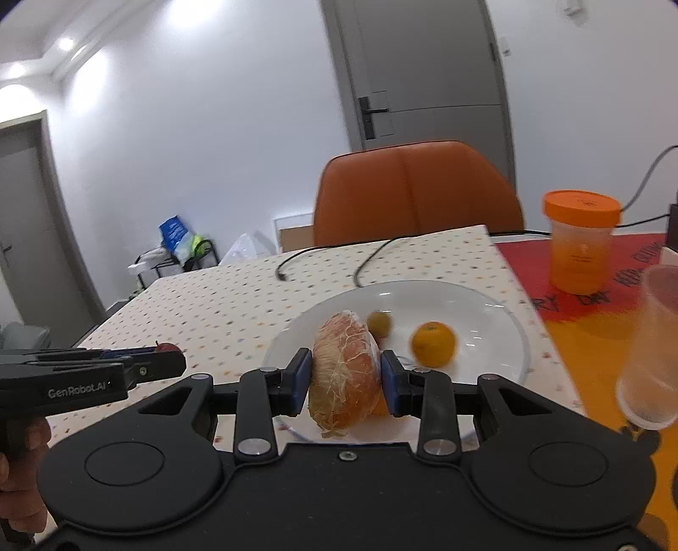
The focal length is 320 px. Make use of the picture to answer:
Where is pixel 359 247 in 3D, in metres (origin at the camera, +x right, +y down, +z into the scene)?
(0.019, -0.058, 0.545)

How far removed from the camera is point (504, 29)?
3.379 ft

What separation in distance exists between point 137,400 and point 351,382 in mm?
294

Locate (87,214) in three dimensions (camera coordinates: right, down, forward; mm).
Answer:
(-2279, -585, 2023)

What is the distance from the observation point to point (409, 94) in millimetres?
1415

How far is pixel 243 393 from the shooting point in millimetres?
80

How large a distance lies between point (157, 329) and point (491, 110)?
5.641 feet

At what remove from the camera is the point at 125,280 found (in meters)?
2.251

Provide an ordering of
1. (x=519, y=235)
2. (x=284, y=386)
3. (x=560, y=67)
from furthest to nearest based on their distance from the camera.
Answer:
1. (x=560, y=67)
2. (x=519, y=235)
3. (x=284, y=386)

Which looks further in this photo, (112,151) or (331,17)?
(112,151)

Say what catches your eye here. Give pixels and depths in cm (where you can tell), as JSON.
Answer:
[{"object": "red-and-yellow mat", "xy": [601, 313], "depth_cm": 26.2}, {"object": "plate", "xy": [487, 309], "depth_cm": 25.9}, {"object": "orange-lidded jar", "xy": [581, 246], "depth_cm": 27.6}, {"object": "clear plastic cup", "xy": [652, 343]}, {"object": "mandarin", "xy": [433, 342], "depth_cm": 23.9}, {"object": "green-brown fruit", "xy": [379, 322], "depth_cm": 28.9}]

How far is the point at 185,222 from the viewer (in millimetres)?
1931

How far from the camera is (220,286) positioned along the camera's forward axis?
0.515 metres

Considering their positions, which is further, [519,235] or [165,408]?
[519,235]

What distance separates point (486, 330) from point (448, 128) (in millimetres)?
1531

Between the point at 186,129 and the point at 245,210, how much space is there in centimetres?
67.9

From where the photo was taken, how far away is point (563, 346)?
24.0 centimetres

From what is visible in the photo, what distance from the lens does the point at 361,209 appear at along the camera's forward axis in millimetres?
646
